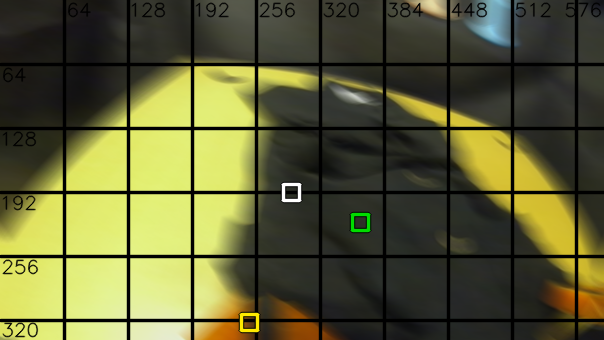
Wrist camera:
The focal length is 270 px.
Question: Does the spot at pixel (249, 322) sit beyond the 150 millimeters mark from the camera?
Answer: no

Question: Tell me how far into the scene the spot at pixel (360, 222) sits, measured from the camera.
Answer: 217 millimeters

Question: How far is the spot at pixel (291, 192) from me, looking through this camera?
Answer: 243 millimeters

